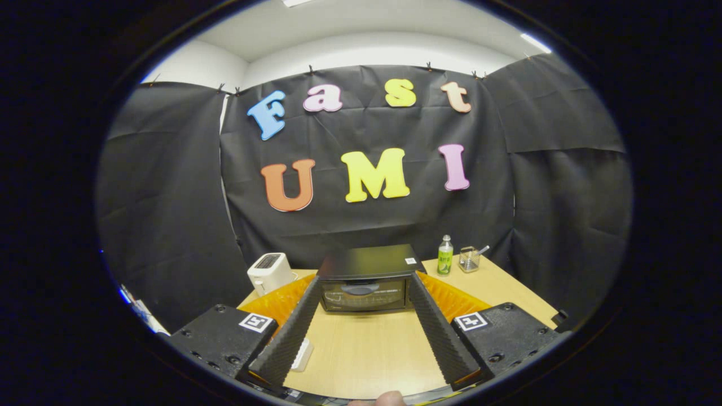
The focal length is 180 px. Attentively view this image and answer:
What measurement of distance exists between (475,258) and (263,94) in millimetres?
1727

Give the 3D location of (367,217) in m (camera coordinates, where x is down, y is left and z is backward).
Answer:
(0.080, -0.007, -1.020)

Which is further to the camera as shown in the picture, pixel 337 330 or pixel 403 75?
pixel 403 75

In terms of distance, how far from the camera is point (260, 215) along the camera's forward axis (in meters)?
0.968

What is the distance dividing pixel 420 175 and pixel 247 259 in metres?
1.274

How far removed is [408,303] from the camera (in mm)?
515

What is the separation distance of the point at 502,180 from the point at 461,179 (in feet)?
1.153

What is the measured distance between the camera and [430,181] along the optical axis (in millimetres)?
1001

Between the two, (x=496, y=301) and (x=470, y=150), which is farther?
(x=470, y=150)

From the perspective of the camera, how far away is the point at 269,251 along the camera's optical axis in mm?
1007

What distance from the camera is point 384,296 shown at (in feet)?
1.663

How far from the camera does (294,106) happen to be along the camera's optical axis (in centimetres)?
92.5

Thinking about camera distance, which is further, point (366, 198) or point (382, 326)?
point (366, 198)

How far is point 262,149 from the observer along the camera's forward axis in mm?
943

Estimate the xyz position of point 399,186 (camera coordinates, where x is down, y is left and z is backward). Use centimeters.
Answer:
(-12.1, -18.6, -101.6)

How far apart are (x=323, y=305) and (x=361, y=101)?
120.6cm

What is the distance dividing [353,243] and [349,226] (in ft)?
0.381

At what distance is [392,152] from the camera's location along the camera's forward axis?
996 mm

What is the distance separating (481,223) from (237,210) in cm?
160.9

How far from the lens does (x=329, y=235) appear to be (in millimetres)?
1011

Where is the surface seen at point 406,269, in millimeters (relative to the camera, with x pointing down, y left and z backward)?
(220, -121, -508)
